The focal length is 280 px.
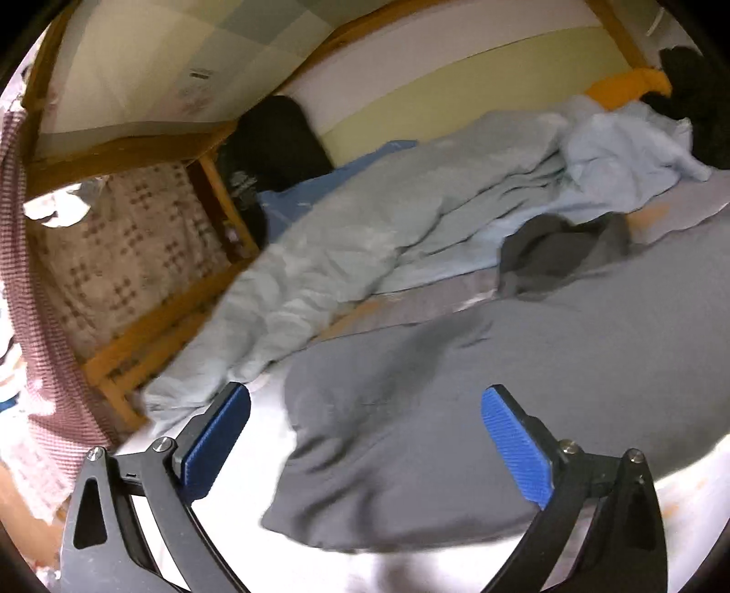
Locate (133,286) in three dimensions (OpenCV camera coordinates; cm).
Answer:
(-78.9, -6.0, 72.1)

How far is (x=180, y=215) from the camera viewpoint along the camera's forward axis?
95.5 cm

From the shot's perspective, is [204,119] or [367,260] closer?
[367,260]

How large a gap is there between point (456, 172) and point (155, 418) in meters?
0.879

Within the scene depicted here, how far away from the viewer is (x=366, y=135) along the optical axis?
0.940m

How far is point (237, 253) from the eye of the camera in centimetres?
120.6

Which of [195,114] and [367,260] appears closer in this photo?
[367,260]

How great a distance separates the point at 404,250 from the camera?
1.924 feet

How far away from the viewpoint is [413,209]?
57.1 centimetres

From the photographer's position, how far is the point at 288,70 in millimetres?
770

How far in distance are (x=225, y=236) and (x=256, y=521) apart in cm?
124.4

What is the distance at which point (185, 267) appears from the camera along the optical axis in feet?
3.078

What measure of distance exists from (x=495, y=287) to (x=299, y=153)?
37.61 inches

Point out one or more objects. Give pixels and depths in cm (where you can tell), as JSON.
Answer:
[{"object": "large grey garment", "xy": [456, 410]}, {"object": "white bed sheet", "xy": [256, 438], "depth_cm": 30.6}, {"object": "pale blue duvet", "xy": [365, 227], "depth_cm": 61.1}, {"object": "small dark grey garment", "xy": [561, 246]}]

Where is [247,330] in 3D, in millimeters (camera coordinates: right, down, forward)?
(-272, 61, 614)

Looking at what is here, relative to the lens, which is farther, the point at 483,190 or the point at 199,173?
the point at 199,173

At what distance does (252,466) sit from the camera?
0.254 metres

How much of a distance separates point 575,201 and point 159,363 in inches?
45.45
